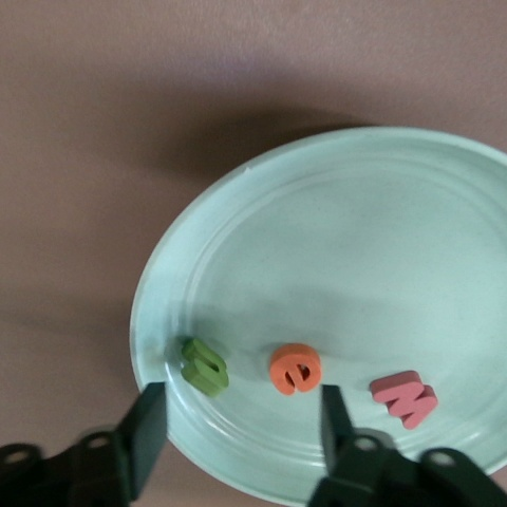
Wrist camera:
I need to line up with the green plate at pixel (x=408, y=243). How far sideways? Right by 0.070 metres.
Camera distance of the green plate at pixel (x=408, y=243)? About 0.177 metres.
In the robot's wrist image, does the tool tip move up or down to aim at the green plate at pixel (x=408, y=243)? Up.
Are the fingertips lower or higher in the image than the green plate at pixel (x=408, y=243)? Lower.
